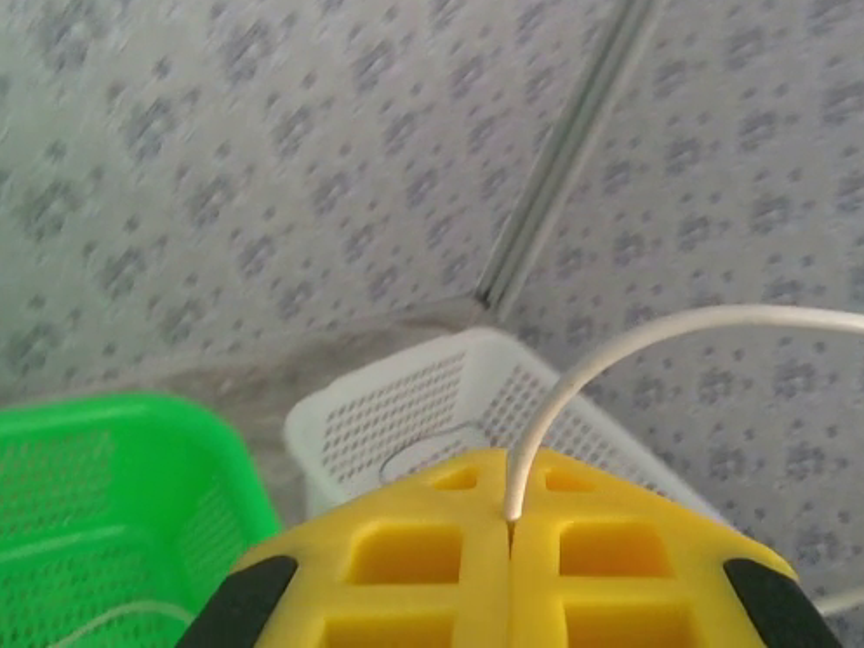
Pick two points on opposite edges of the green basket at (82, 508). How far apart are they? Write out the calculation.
Physical span ≈ 13.1 cm
Opposite edges: (80, 400), (110, 608)
Apparent span = √((110 - 80)² + (608 - 400)²) = 210 px
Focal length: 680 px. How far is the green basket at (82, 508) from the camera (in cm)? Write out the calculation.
Distance = focal length · physical span / apparent span = 680 · 13.1 / 210 = 42.4 cm
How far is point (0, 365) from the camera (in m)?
0.51
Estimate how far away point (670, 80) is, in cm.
76.0
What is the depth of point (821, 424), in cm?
68.7
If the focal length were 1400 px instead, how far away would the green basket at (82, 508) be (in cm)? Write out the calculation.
Distance = focal length · physical span / apparent span = 1400 · 13.1 / 210 = 87.3 cm
